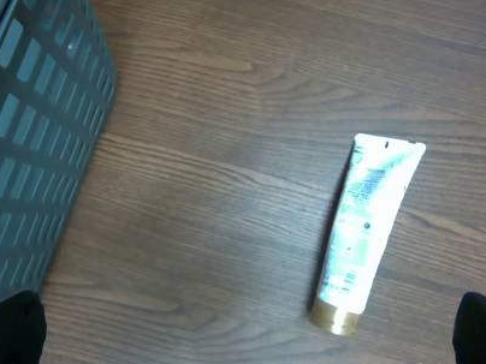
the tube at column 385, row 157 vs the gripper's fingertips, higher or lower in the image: higher
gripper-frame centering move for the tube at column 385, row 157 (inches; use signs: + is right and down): (6, 4)
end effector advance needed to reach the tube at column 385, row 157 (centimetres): 32
